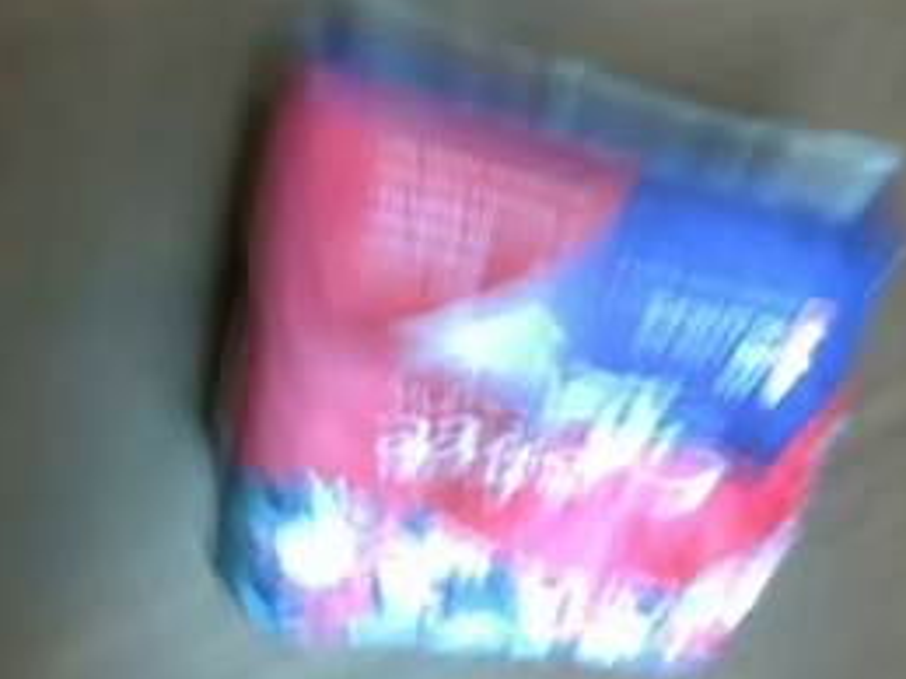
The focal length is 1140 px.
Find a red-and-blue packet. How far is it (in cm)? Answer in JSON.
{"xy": [578, 260], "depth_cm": 22.1}
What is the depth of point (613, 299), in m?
0.23
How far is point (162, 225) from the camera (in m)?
0.26
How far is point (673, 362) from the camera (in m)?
0.23
